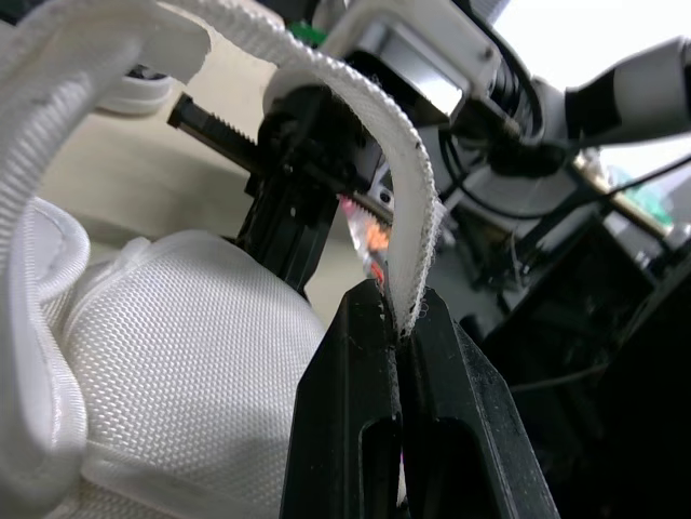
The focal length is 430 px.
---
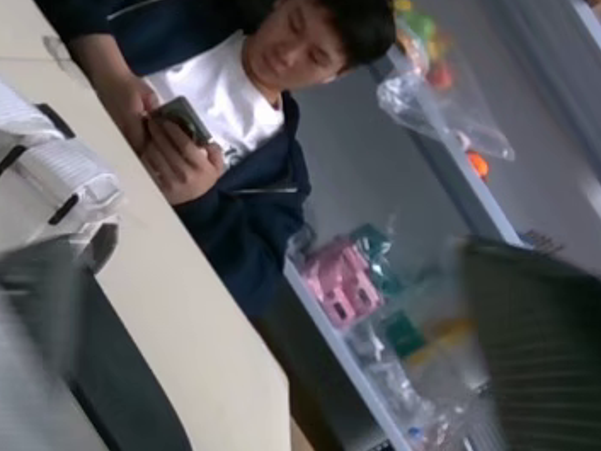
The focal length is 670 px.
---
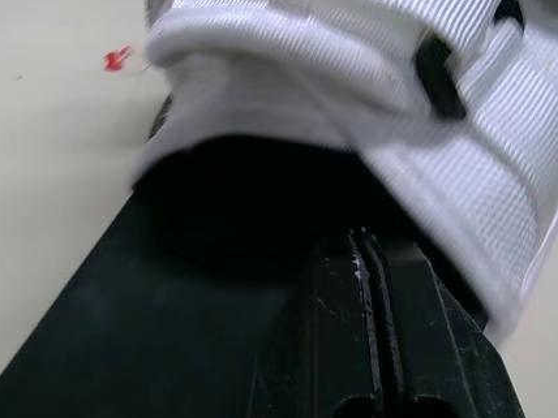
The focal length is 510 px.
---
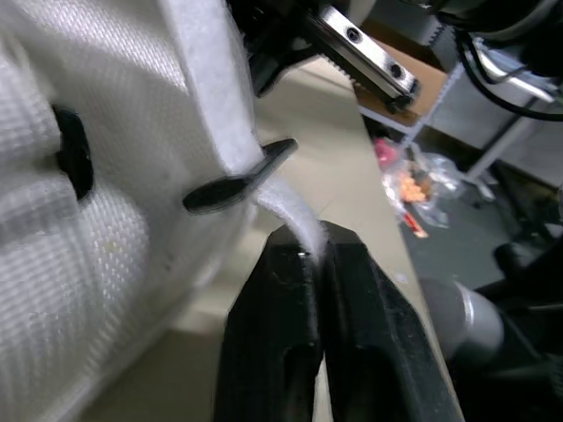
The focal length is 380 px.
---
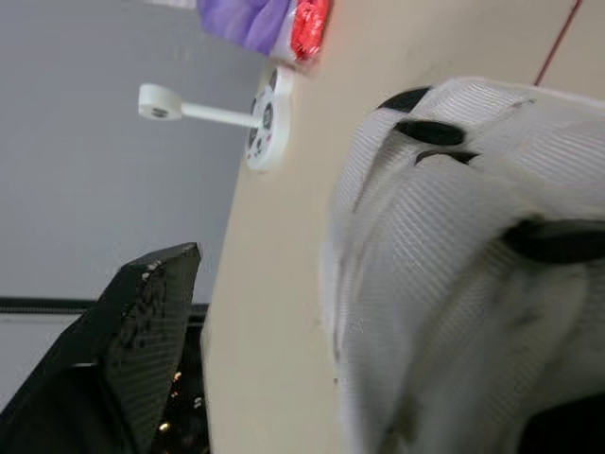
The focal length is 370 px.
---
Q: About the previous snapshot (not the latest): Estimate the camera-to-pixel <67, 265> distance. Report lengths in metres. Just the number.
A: 0.063
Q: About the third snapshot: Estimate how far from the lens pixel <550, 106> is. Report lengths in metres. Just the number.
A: 0.106
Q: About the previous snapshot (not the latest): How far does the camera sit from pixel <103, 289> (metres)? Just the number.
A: 0.071
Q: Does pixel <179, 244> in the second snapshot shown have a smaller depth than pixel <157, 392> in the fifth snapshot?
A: no
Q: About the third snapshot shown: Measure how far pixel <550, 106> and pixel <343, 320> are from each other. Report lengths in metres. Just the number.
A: 0.074
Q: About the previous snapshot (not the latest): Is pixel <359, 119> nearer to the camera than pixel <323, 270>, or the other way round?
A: pixel <323, 270>
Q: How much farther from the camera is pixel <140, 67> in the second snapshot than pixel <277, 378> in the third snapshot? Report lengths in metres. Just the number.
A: 0.945
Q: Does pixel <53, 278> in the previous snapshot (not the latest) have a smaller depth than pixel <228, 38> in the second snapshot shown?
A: yes
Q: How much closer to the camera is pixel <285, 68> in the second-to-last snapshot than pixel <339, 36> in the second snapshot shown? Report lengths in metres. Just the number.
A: 0.918
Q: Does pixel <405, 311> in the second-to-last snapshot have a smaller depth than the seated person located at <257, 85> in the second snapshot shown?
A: yes
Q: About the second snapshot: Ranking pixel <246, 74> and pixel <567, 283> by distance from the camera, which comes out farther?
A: pixel <246, 74>
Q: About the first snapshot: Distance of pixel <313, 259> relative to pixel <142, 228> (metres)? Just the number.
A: 0.088
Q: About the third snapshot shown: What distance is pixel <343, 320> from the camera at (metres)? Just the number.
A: 0.066
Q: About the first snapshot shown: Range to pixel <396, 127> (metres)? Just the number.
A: 0.067
